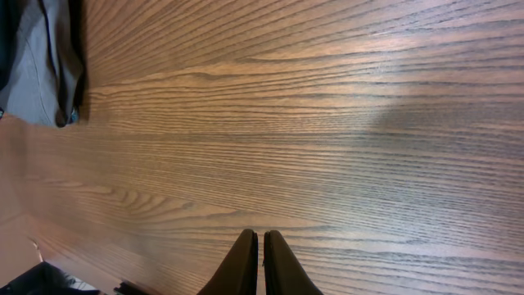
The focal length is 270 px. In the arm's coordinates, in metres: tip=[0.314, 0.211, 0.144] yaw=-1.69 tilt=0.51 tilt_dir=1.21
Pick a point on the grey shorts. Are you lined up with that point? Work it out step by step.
Grey shorts: at (37, 61)
Going straight down, the gripper lands at: (347, 138)
Error right in the image ≈ -0.367 m
Error up in the image ≈ 0.062 m
Image right, in the arm's axes = (cos(yaw), sin(yaw)) = (cos(-1.69), sin(-1.69)) = (-0.119, -0.993)
Image up, in the arm's axes = (-sin(yaw), cos(yaw)) = (0.993, -0.119)
Move = error right * image right + error up * image up = -0.367 * (-0.119, -0.993) + 0.062 * (0.993, -0.119) = (0.105, 0.357) m
Goal = tip + move = (0.314, 0.211) + (0.105, 0.357) = (0.419, 0.568) m
Distance to move = sqrt(0.105^2 + 0.357^2) = 0.372 m
Lined up (within 0.02 m)? 0.372 >= 0.02, so no
